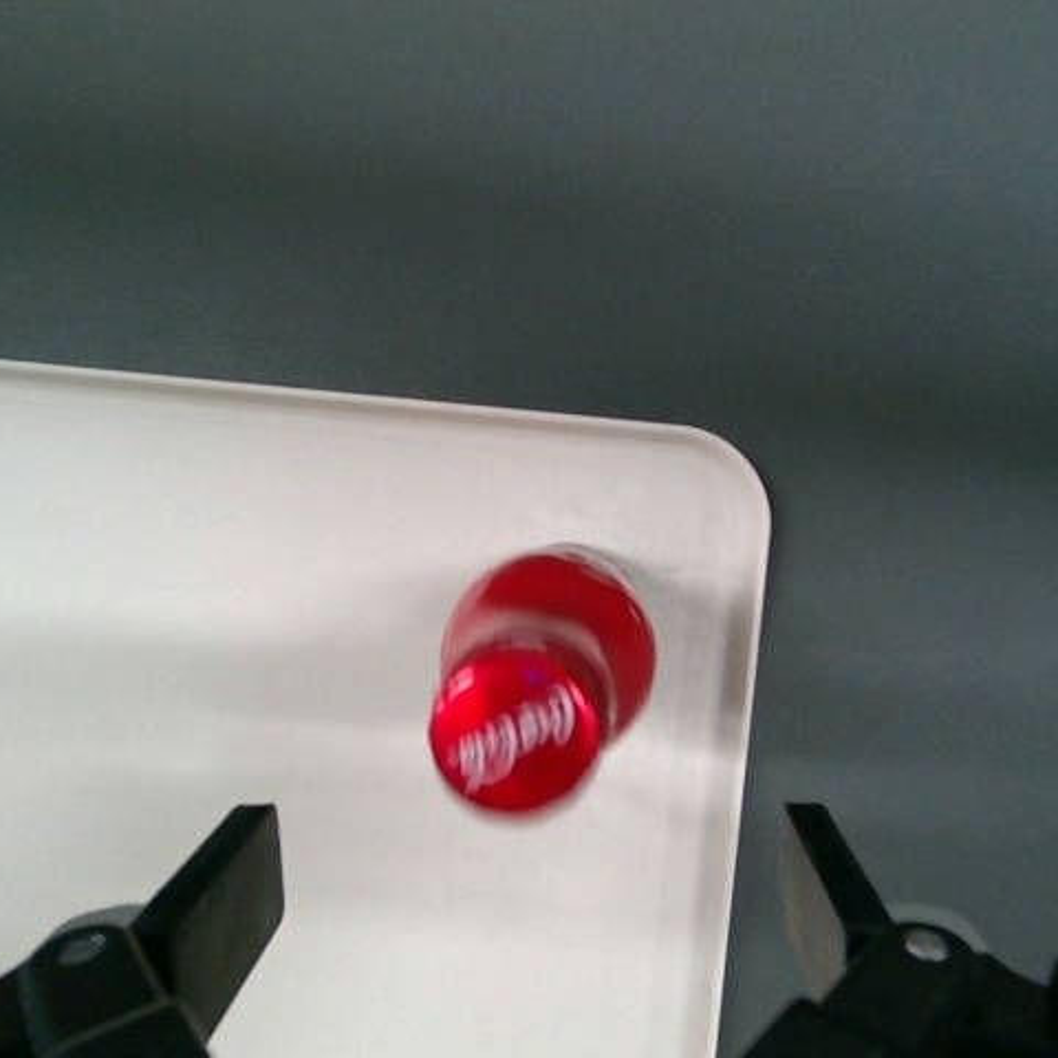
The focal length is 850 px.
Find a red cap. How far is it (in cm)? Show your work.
Pixel: (516, 728)
Opposite edges: (452, 671), (572, 791)
Apparent size = √((572 - 452)² + (791 - 671)²) = 170 px
True size ≈ 2.7 cm
Depth = focal length · true size / apparent size = 850 · 2.7 / 170 = 13.5 cm
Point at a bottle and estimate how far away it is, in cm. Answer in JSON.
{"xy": [547, 644], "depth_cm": 14.1}
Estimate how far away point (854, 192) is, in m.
0.311
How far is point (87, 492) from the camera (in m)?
0.312
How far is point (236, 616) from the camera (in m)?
0.311
